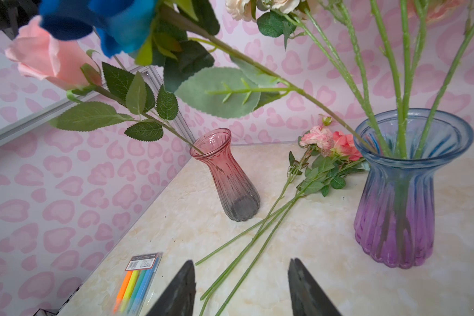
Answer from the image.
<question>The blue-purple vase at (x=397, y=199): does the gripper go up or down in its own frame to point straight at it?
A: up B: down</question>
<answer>B</answer>
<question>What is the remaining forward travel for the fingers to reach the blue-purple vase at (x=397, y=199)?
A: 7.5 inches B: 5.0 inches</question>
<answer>B</answer>
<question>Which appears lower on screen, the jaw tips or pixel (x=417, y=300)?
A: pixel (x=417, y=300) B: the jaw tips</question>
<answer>A</answer>
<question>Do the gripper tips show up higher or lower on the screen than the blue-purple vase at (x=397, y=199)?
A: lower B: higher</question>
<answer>A</answer>
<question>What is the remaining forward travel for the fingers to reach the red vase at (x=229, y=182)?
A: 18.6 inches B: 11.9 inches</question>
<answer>B</answer>
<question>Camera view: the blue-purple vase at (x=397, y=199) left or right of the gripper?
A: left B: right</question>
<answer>B</answer>
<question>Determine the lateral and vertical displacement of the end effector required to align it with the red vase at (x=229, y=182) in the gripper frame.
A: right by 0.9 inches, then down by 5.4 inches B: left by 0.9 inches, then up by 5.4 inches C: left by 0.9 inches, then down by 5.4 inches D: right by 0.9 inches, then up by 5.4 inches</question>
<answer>C</answer>
